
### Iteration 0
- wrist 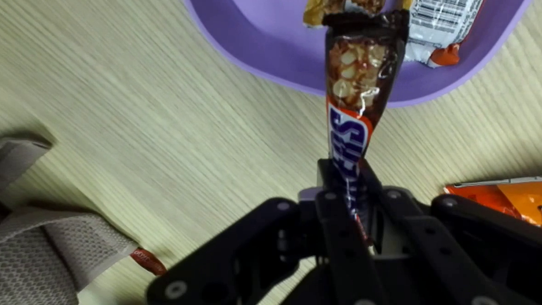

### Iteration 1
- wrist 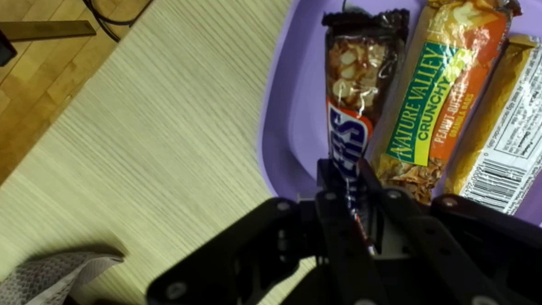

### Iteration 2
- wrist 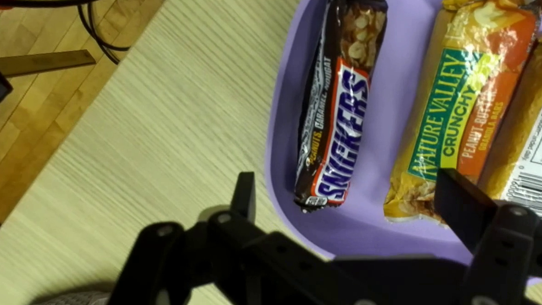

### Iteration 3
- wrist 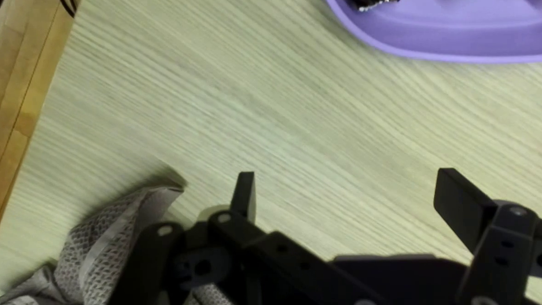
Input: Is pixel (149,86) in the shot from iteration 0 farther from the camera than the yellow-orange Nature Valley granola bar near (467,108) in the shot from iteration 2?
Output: Yes.
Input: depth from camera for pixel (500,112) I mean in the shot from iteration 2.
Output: 6.1 inches.
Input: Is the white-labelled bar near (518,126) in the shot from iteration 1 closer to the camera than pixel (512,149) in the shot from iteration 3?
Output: Yes.
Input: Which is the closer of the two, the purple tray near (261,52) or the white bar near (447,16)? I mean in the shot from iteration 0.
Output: The white bar.
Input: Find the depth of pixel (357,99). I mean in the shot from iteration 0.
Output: 5.3 inches.
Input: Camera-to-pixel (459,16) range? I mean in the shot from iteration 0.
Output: 6.7 inches.
